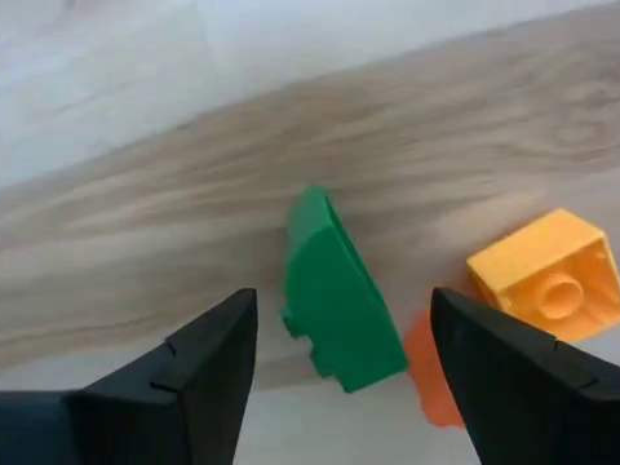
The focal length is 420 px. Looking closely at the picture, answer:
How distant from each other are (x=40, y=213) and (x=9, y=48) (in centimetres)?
4.5

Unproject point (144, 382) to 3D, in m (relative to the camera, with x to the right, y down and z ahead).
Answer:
(-0.024, 0.022, 0.060)

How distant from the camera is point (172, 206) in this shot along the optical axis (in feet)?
0.41

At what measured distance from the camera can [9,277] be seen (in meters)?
0.13

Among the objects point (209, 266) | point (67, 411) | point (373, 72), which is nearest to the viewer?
point (67, 411)

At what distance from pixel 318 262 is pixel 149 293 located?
2.66 inches

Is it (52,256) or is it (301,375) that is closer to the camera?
(52,256)

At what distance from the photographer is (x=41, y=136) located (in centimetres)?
11.3

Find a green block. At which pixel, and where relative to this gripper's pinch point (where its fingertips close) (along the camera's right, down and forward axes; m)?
(332, 291), offset (-0.003, -0.006, -0.009)

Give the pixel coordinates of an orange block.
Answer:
(437,375)

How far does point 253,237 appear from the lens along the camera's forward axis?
0.13 metres

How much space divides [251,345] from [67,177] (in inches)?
2.86

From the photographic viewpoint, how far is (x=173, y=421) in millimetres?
56

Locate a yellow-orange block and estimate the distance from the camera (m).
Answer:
[553,279], 0.118 m

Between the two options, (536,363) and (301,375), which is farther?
(301,375)

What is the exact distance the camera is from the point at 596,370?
64mm

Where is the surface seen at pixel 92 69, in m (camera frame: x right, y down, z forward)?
(-0.056, -0.042, 0.107)

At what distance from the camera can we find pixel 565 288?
12.0cm

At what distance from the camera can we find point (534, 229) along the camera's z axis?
0.13 meters

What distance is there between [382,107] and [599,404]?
0.09 m
